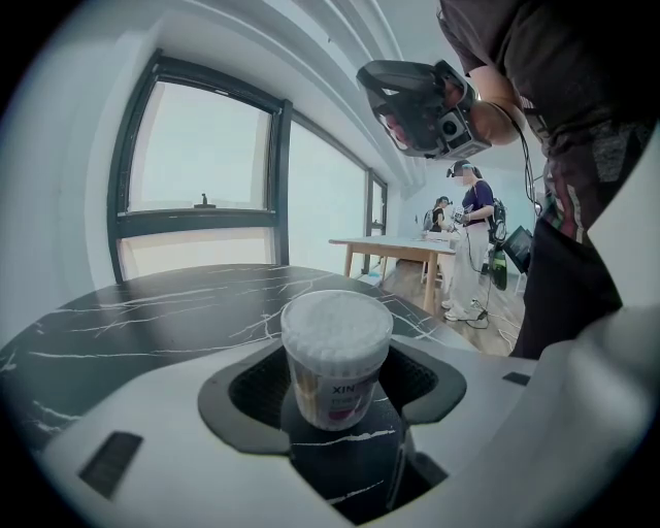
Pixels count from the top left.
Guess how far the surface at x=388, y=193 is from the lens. About 285.6 cm.
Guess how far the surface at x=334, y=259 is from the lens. About 170.5 cm.
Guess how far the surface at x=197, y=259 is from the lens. About 65.5 cm.
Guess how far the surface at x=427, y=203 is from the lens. About 286.0 cm.
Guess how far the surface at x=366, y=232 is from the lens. About 231.8 cm.
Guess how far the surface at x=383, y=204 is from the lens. About 288.0 cm.
